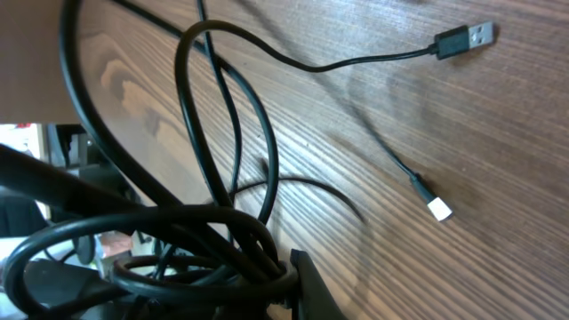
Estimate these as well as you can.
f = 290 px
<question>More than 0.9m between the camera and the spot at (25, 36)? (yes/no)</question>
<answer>no</answer>
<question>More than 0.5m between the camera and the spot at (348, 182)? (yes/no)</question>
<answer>no</answer>
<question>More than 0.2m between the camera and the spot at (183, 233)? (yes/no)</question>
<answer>no</answer>
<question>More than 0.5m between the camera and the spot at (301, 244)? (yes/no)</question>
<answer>no</answer>
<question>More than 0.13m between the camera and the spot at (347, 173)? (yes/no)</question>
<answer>yes</answer>
